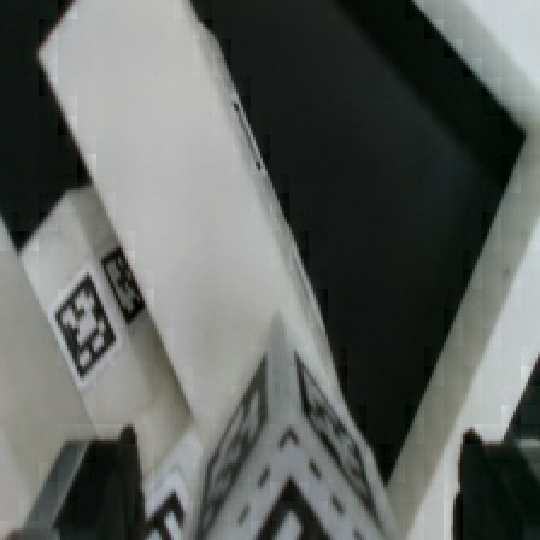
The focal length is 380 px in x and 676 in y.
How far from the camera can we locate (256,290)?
3.51 inches

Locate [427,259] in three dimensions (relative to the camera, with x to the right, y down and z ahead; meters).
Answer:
(0.076, -0.002, 0.188)

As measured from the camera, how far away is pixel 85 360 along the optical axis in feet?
0.525

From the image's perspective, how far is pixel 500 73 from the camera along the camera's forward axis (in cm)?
16.6

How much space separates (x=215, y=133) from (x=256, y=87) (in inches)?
3.93

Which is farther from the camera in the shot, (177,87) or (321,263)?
(321,263)

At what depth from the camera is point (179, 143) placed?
0.284 ft

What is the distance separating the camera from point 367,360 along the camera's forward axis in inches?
7.58

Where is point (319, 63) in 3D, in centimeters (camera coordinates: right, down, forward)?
(2.1, -5.4, 17.9)

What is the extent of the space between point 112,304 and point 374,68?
132 mm

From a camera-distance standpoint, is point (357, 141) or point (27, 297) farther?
point (357, 141)

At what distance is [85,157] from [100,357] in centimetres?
8.6

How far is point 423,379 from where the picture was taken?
19.3 centimetres

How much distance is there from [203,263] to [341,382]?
0.121 metres

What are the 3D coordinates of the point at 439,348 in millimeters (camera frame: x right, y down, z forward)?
(83, 23, 192)

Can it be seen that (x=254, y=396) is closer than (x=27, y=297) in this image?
Yes

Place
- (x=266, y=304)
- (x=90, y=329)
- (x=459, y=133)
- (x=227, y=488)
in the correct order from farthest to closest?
1. (x=459, y=133)
2. (x=90, y=329)
3. (x=266, y=304)
4. (x=227, y=488)

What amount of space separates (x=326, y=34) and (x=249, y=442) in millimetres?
140

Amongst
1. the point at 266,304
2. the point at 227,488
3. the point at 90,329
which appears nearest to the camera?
the point at 227,488

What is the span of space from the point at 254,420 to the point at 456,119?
155 millimetres

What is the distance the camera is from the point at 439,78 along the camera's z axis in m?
0.180

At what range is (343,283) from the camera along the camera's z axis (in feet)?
0.621

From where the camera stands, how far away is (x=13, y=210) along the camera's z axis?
0.187 meters
